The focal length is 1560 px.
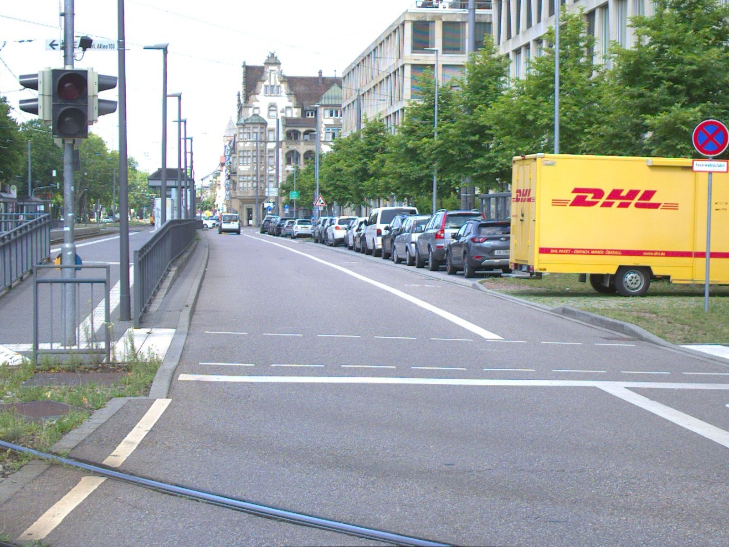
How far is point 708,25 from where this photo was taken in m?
36.1

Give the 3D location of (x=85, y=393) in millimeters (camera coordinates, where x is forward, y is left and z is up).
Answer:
(11415, 2032, -868)

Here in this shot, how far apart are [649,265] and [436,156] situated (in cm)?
4323

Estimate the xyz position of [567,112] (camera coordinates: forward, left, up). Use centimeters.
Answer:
(4861, -634, 498)

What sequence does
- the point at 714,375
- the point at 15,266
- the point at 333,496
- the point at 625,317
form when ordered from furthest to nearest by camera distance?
the point at 15,266 > the point at 625,317 > the point at 714,375 > the point at 333,496

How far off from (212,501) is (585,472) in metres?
2.24

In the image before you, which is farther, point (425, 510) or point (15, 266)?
point (15, 266)

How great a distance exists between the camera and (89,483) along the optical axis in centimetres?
807

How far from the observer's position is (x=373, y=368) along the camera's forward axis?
537 inches

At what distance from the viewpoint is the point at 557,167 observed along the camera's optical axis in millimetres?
30555

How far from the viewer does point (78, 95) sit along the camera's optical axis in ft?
55.1

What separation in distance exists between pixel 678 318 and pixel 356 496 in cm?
1363

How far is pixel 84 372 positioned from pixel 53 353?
231 centimetres

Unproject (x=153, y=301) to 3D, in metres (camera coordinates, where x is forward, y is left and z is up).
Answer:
(20.05, 2.70, -0.36)

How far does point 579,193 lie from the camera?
101 feet

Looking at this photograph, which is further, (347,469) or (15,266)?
(15,266)

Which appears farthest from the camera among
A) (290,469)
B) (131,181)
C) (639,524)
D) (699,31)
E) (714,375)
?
(699,31)

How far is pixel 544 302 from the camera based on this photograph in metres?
24.1

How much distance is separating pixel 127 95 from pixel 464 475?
961 cm

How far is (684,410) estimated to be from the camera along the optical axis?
1130 centimetres

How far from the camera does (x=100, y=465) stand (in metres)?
8.62

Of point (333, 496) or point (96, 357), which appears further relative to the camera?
point (96, 357)

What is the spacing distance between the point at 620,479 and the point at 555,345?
802 centimetres
